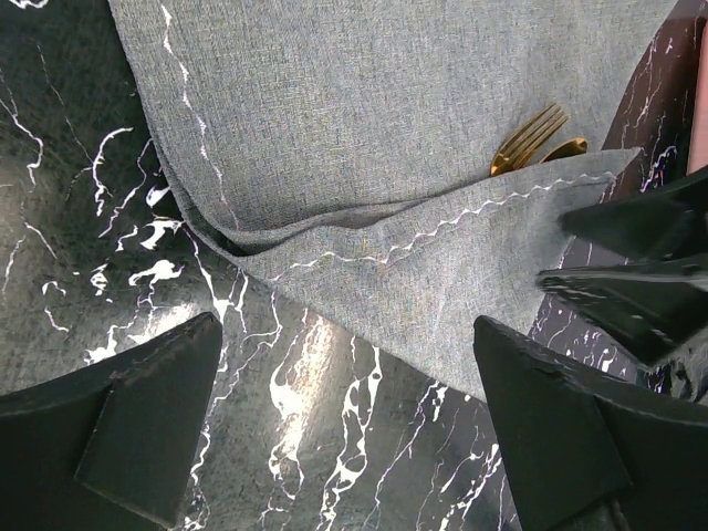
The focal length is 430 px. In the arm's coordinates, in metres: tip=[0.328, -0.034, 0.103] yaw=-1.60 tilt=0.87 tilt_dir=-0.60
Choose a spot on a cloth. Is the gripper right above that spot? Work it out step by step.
Cloth: at (328, 133)
Going straight down, the gripper lands at: (261, 283)
Gap right in the picture ≈ 0.042 m
Gap up in the picture ≈ 0.078 m
Picture right, in the arm's axes = (cos(yaw), sin(yaw)) = (cos(-1.60), sin(-1.60)) = (-0.029, -1.000)
Picture up, in the arm's axes = (-sin(yaw), cos(yaw)) = (1.000, -0.029)
Move = gap right × picture right + gap up × picture up = 0.042 × (-0.029, -1.000) + 0.078 × (1.000, -0.029) = (0.077, -0.044) m
Goal = tip + move = (0.328, -0.034) + (0.077, -0.044) = (0.405, -0.078) m
Distance to move = √(0.077² + (-0.044)²) = 0.089 m
Lined up (within 0.02 m)? 0.089 ≥ 0.02, so no
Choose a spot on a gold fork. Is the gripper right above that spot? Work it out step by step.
Gold fork: at (532, 135)
Going straight down, the gripper lands at: (261, 283)
Gap right in the picture ≈ 0.203 m
Gap up in the picture ≈ 0.090 m
Picture right, in the arm's axes = (cos(yaw), sin(yaw)) = (cos(-1.60), sin(-1.60)) = (-0.029, -1.000)
Picture up, in the arm's axes = (-sin(yaw), cos(yaw)) = (1.000, -0.029)
Move = gap right × picture right + gap up × picture up = 0.203 × (-0.029, -1.000) + 0.090 × (1.000, -0.029) = (0.084, -0.206) m
Goal = tip + move = (0.328, -0.034) + (0.084, -0.206) = (0.412, -0.240) m
Distance to move = √(0.084² + (-0.206)²) = 0.222 m
Lined up (within 0.02 m)? 0.222 ≥ 0.02, so no
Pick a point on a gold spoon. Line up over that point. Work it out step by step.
Gold spoon: at (576, 146)
Going straight down, the gripper lands at: (261, 283)
Gap right in the picture ≈ 0.238 m
Gap up in the picture ≈ 0.084 m
Picture right, in the arm's axes = (cos(yaw), sin(yaw)) = (cos(-1.60), sin(-1.60)) = (-0.029, -1.000)
Picture up, in the arm's axes = (-sin(yaw), cos(yaw)) = (1.000, -0.029)
Move = gap right × picture right + gap up × picture up = 0.238 × (-0.029, -1.000) + 0.084 × (1.000, -0.029) = (0.077, -0.240) m
Goal = tip + move = (0.328, -0.034) + (0.077, -0.240) = (0.405, -0.274) m
Distance to move = √(0.077² + (-0.240)²) = 0.252 m
Lined up before moving (within 0.02 m)? 0.252 ≥ 0.02, so no
